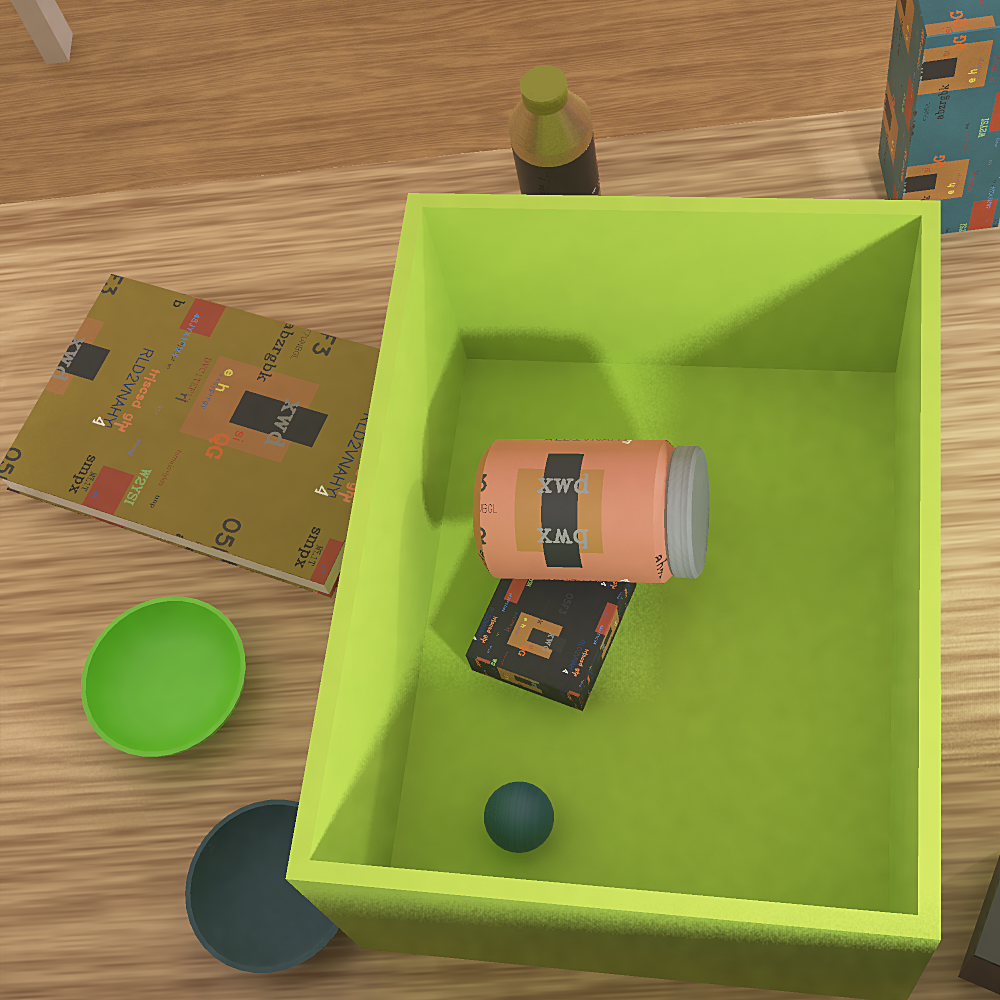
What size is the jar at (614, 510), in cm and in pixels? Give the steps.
True size ≈ 13.3 cm
Edges: (473, 508), (708, 512)
Size in pixels = √((708 − 473)² + (512 − 508)²) = 235 px
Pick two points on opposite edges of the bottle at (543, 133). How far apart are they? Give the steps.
True size ≈ 5.4 cm
Edges: (510, 138), (592, 127)
Size in pixels = √((592 − 510)² + (138 − 127)²) = 83 px
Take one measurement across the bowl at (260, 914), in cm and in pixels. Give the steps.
True size ≈ 9.3 cm
Edges: (229, 815), (278, 970)
Size in pixels = √((278 − 229)² + (970 − 815)²) = 163 px
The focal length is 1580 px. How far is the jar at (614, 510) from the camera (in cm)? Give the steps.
Depth = focal length × true size / size in pixels = 1580 × 13.3 / 235 = 89.4 cm
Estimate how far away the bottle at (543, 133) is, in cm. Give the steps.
Depth = focal length × true size / size in pixels = 1580 × 5.4 / 83 = 102.8 cm
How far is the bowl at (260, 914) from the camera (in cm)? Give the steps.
Depth = focal length × true size / size in pixels = 1580 × 9.3 / 163 = 90.1 cm
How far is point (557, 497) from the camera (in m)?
0.875
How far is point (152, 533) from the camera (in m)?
1.032
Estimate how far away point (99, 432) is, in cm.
105.4
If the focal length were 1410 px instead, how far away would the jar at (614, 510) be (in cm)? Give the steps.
Depth = focal length × true size / size in pixels = 1410 × 13.3 / 235 = 79.8 cm
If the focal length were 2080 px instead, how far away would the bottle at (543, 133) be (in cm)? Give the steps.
Depth = focal length × true size / size in pixels = 2080 × 5.4 / 83 = 135.3 cm
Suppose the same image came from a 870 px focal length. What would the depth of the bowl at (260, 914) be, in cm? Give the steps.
Depth = focal length × true size / size in pixels = 870 × 9.3 / 163 = 49.6 cm
